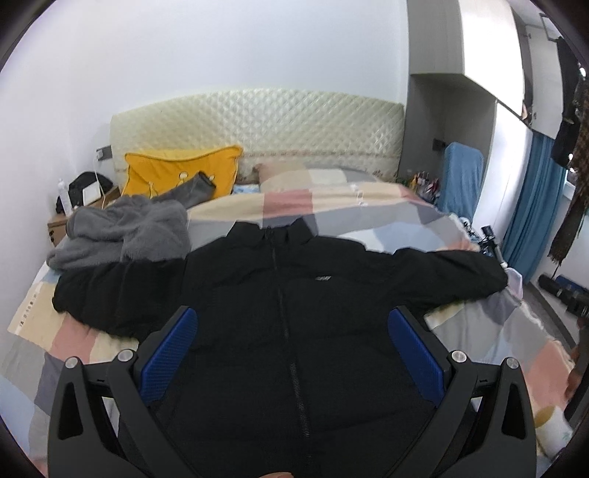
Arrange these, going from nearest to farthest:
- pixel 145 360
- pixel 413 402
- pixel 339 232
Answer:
pixel 145 360, pixel 413 402, pixel 339 232

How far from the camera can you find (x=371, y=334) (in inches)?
14.09

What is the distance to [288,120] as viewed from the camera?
1.045 meters

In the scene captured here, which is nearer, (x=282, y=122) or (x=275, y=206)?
(x=275, y=206)

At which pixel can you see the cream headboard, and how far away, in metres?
(258,124), 1.033 metres

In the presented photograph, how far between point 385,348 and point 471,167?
1.137m

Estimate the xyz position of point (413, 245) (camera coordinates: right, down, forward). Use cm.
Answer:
(38.8, 1.2, 64.8)

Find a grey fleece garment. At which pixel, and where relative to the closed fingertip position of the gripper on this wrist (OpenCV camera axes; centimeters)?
(125,231), offset (-49.9, -6.6, 41.6)

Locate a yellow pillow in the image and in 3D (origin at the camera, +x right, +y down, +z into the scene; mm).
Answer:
(180,172), at (-529, -331, 953)

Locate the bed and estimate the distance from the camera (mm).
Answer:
(331, 205), 826 mm

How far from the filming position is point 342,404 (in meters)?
0.232

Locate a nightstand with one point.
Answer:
(59,224)

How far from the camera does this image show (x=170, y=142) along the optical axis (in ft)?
3.215

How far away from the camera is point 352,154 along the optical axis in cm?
117.2

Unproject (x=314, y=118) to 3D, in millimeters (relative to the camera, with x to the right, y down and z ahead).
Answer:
(122, -642, 1054)

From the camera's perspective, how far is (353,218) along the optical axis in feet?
2.487

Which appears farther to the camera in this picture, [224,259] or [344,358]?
[224,259]

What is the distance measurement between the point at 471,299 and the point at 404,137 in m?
1.109

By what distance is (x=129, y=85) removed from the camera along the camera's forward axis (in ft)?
2.657

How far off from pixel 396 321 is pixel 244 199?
2.423 feet

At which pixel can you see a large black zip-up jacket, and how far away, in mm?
(295, 294), 432 mm

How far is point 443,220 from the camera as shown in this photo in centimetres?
77.2

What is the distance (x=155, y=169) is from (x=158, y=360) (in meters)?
1.123
